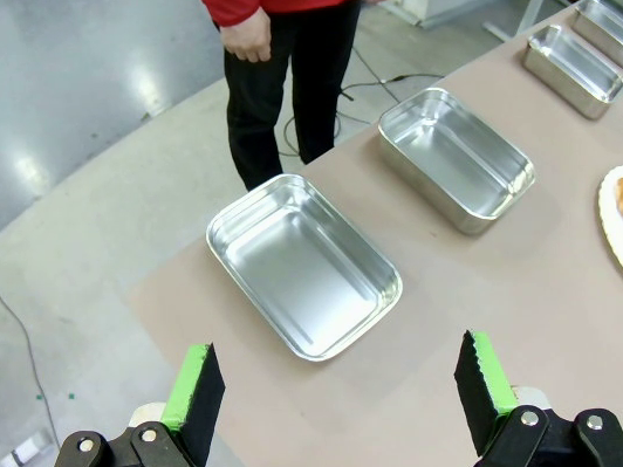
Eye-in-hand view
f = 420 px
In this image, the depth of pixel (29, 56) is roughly 1.99 meters.
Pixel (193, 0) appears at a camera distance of 2.18 meters.
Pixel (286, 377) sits 0.41 meters from the camera.
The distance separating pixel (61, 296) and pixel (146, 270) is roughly 0.35 meters.
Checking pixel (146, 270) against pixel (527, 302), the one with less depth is pixel (527, 302).
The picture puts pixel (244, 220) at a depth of 0.45 meters.
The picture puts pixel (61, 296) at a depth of 1.36 meters.
